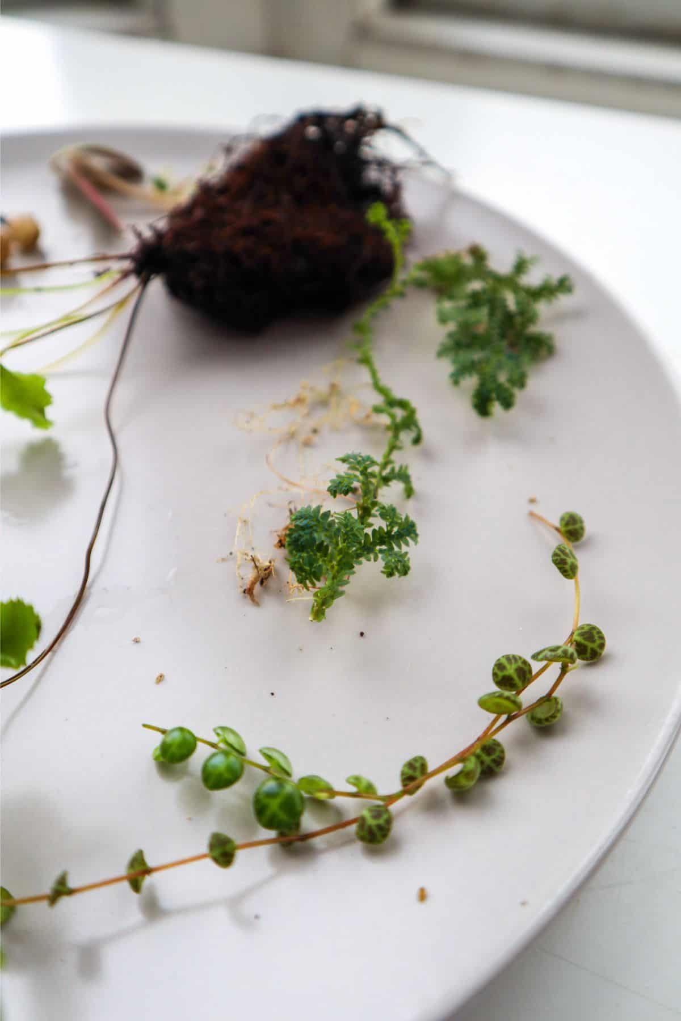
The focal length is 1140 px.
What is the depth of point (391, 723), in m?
0.193
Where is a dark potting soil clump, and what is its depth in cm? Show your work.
Position in the image: (282, 226)
Opposite edges: (169, 289), (390, 163)
Size in the image = sqrt((390 - 169)**2 + (289 - 163)**2) = 254 px
Real size ~ 5.8 cm
Distance = focal length * real size / size in the image = 1140 * 5.8 / 254 = 26.0 cm
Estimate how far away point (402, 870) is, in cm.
17.7
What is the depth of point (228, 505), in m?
0.223
